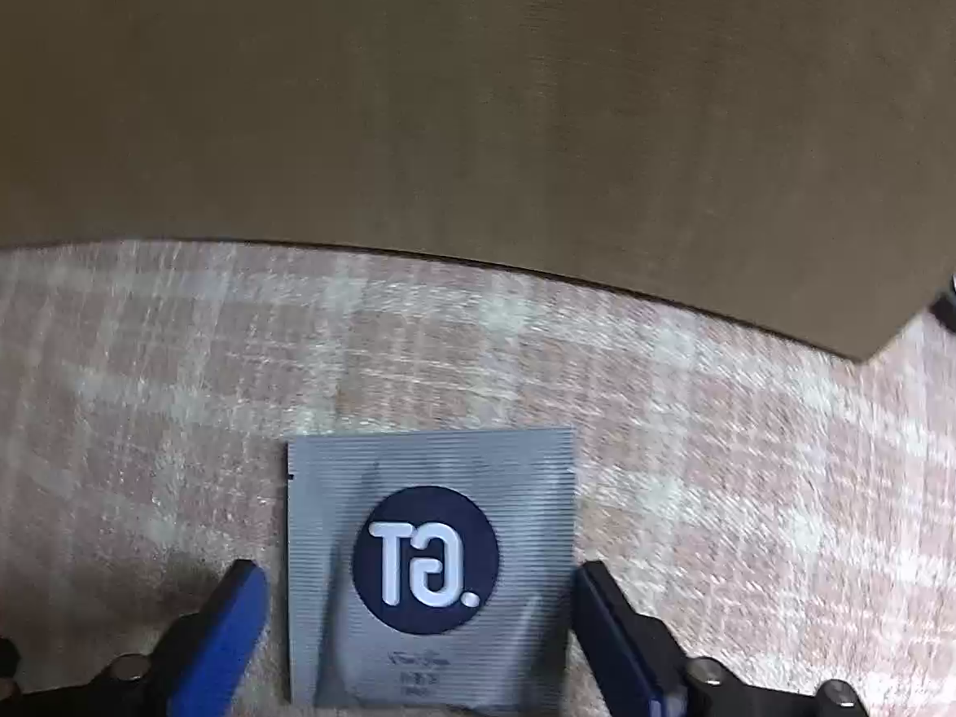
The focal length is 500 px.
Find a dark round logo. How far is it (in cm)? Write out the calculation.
Location: (424, 566)
Edges: (425, 486), (425, 634)
Apparent size = 634 - 486 = 148 px
Physical size: about 4.0 cm
Depth = focal length * physical size / apparent size = 500 * 4.0 / 148 = 13.5 cm
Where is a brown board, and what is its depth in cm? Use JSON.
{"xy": [769, 99], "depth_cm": 5.4}
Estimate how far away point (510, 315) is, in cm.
14.0
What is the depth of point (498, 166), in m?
0.101
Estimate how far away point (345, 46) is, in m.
0.073
